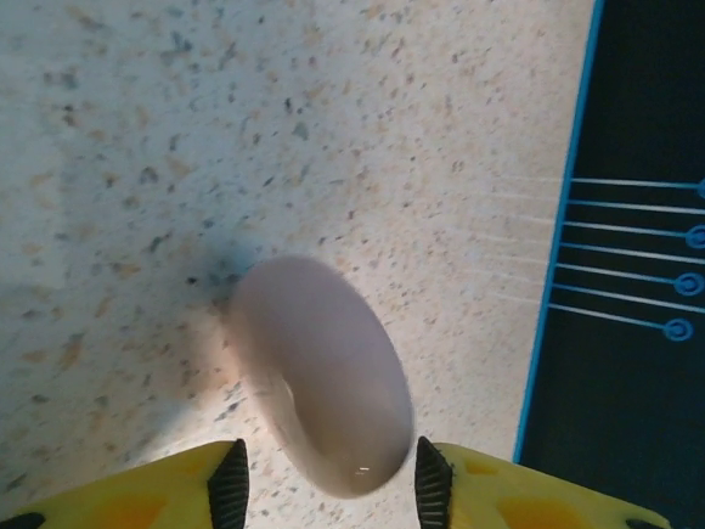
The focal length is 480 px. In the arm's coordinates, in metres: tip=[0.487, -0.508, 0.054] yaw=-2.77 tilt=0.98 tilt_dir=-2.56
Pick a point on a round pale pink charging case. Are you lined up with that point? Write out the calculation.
Round pale pink charging case: at (321, 359)
Where the gripper would land if lowered vertically: (332, 465)
Gap right in the image ≈ 0.004 m
Gap up in the image ≈ 0.020 m
Image right, in the arm's axes = (cos(yaw), sin(yaw)) = (cos(-2.77), sin(-2.77)) = (-0.932, -0.363)
Image up, in the arm's axes = (-sin(yaw), cos(yaw)) = (0.363, -0.932)
Move = gap right × image right + gap up × image up = 0.004 × (-0.932, -0.363) + 0.020 × (0.363, -0.932) = (0.004, -0.020) m
Target = tip + move = (0.487, -0.508) + (0.004, -0.020) = (0.491, -0.528) m
Length of the move = √(0.004² + (-0.020)²) = 0.02040 m
Lined up (within 0.02 m)? 0.02040 ≥ 0.02, so no
